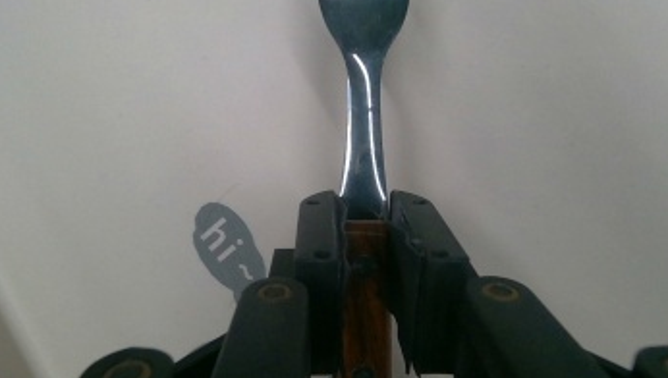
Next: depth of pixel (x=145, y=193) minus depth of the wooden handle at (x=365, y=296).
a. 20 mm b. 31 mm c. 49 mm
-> c.
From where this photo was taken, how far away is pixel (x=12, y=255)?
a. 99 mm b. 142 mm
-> b.
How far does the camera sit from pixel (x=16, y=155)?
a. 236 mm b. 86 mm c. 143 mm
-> c.
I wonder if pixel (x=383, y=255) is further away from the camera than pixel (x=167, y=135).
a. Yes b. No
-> b.
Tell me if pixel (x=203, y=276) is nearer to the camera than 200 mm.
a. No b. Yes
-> b.
